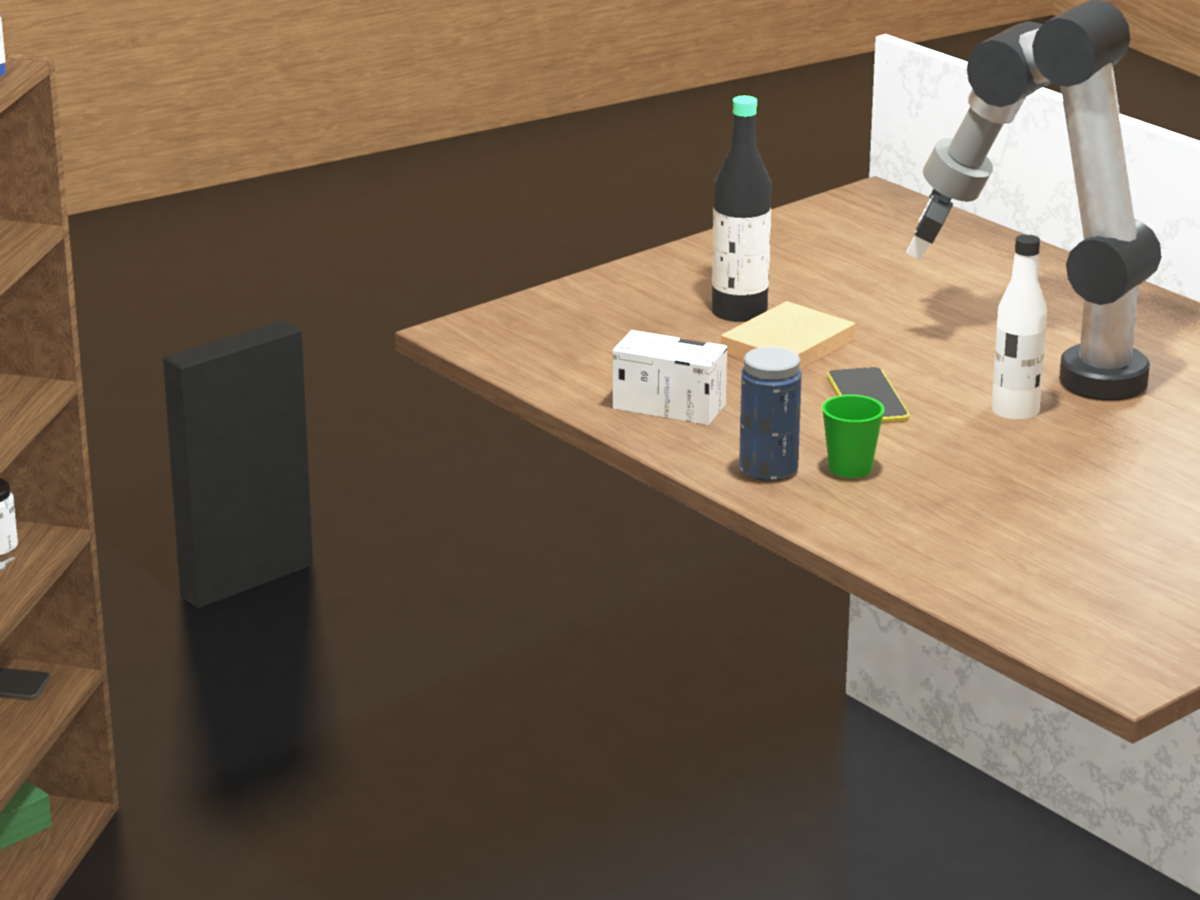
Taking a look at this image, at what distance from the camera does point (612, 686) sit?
480.5cm

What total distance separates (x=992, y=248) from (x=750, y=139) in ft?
1.64

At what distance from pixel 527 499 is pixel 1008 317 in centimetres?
197.5

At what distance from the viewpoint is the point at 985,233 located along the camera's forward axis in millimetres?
4162

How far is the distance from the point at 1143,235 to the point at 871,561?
64.1 centimetres

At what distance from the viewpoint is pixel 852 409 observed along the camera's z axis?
348.9 cm

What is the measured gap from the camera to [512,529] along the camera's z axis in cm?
530.2

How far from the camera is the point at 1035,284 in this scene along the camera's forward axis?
3550mm

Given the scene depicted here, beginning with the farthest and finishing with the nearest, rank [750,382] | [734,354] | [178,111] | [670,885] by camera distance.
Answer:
[178,111] > [670,885] > [734,354] > [750,382]

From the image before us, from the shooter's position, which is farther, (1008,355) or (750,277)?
(750,277)

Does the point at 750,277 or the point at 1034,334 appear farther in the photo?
the point at 750,277

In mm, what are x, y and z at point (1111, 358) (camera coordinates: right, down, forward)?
(648, -116, 3656)

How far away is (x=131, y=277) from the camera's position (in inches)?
250.23

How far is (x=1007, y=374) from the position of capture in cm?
359.0

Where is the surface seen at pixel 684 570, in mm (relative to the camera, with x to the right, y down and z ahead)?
(151, 216, 5164)

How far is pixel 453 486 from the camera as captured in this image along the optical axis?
17.902ft

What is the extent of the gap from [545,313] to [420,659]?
114.2 centimetres
